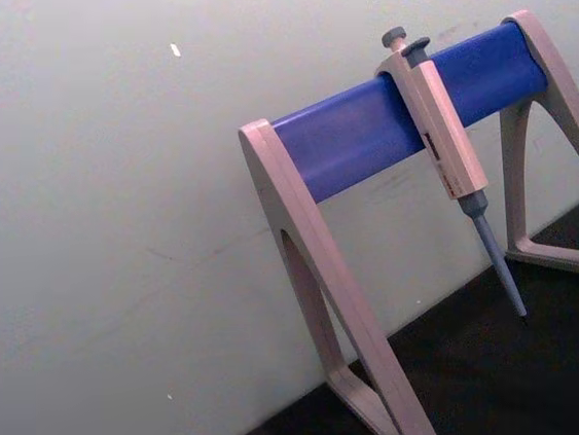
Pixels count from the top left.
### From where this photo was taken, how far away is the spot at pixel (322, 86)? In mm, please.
382

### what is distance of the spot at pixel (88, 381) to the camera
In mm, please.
368

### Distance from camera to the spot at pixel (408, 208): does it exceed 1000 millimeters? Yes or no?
No.

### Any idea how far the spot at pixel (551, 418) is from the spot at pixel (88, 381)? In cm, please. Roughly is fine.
37

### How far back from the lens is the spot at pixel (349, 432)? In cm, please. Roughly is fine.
33

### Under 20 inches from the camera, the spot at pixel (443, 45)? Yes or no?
Yes.

